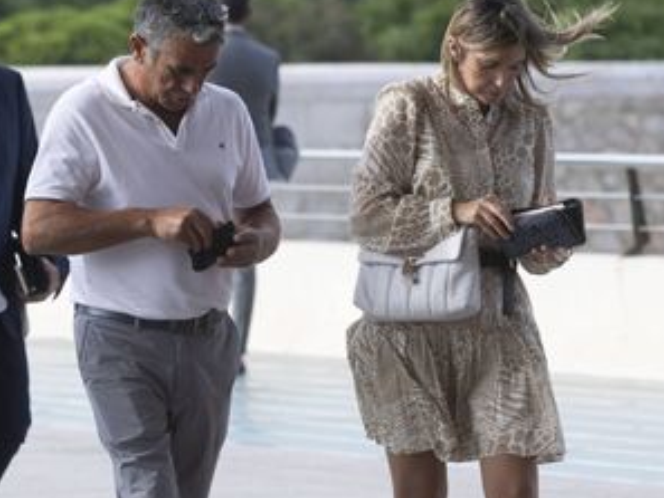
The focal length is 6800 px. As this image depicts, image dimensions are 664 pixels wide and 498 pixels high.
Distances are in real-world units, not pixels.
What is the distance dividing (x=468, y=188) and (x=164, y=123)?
0.72 meters

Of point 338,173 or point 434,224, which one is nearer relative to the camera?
point 434,224

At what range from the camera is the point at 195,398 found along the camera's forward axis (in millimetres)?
15359

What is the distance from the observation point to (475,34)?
50.5 ft

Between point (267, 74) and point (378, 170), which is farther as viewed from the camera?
point (267, 74)

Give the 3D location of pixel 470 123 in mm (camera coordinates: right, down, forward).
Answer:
(318, -287, 15623)

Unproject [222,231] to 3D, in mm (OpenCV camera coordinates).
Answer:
(-241, -39, 14997)

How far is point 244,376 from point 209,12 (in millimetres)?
19364

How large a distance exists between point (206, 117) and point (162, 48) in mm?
498

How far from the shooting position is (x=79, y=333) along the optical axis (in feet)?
50.4

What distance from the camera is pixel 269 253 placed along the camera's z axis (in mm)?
15406

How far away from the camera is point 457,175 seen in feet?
51.1

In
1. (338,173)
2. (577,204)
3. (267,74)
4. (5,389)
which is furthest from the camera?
(338,173)

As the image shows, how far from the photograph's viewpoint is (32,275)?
61.6ft

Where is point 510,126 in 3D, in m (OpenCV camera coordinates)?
(0.41, -0.28, 15.68)

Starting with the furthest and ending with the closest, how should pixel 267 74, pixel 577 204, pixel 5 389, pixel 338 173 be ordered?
pixel 338 173
pixel 267 74
pixel 5 389
pixel 577 204

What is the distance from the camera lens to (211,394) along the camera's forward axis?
606 inches

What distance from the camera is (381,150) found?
15.6 meters

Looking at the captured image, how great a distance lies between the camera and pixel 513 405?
1535 centimetres

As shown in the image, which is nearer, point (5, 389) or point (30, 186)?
point (30, 186)

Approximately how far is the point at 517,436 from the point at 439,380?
33cm

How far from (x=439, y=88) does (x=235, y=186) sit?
1.71ft

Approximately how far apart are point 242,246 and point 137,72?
0.51 m
